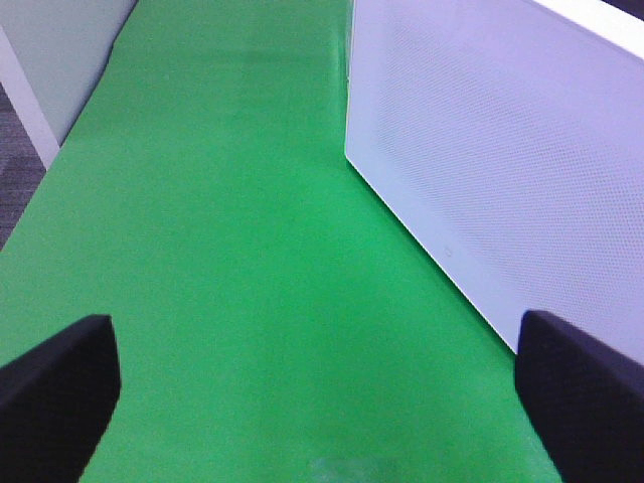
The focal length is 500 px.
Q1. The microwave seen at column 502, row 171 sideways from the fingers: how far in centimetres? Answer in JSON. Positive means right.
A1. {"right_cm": 12.0}

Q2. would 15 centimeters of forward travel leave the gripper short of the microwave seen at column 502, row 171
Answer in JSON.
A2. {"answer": true}

